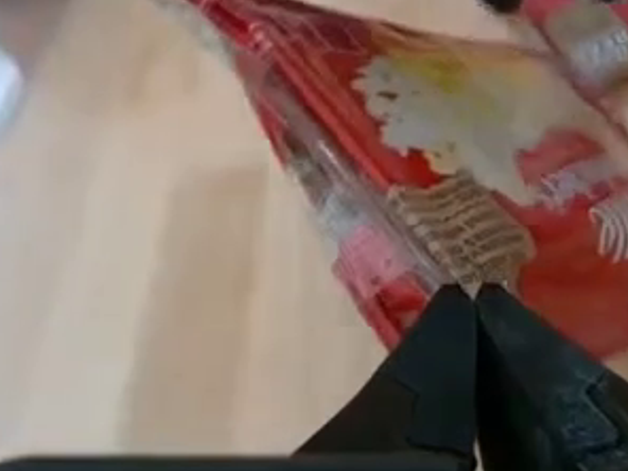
The range from the camera to point (113, 43) is 15.7 in.
The range from the camera to point (134, 217) is 12.6 in.
The range from the camera to point (592, 404) is 2.6 in.
